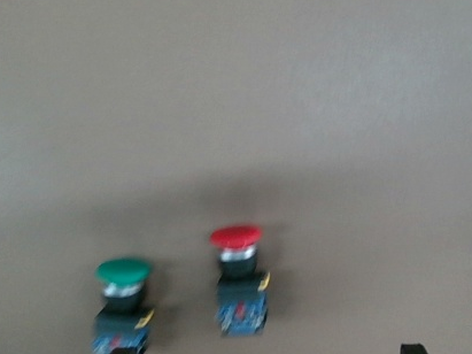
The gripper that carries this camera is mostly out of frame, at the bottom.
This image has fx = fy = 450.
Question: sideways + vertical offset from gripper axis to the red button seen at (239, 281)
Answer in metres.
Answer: Left by 0.032 m / down by 0.028 m

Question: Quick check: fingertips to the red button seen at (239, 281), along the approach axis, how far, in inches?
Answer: 6.7 in

